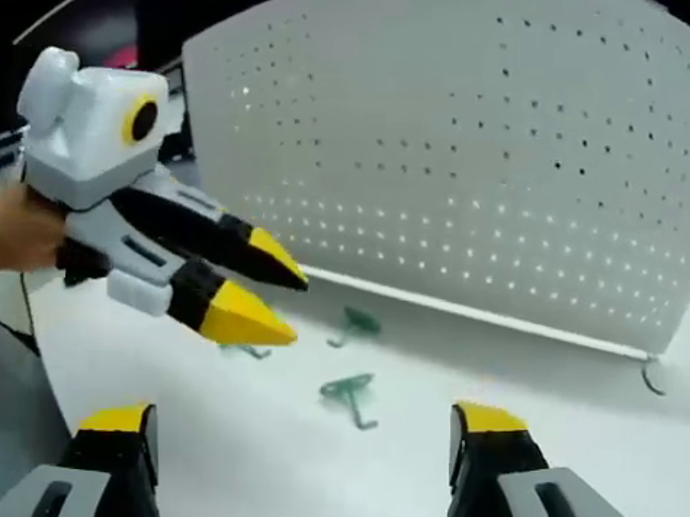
(1) what is distance of point column 186, row 448 to the camera
Answer in inches.
Solution: ~7.1in
(2) How distant is point column 461, row 108 from point column 400, row 67 in inches?
Solution: ~2.8in
(3) Is the camera more than 20in away from the white table located at column 269, row 487? Answer yes or no.
Solution: no
(4) Is point column 461, row 108 farther from the camera than point column 268, row 161? Answer yes or no.
Solution: no
(5) Pick the nearer of point column 70, row 157 and the upright perforated mounting plate located at column 472, row 153.
Solution: point column 70, row 157
(6) Point column 265, row 188 is less than 7in from camera, true? Answer yes or no.
Solution: no
(7) i need the depth for point column 105, row 395
Answer in inches.
Solution: ~8.2in
(8) How far away from the viewer does point column 400, row 67 sit in inches?
Solution: ~10.0in
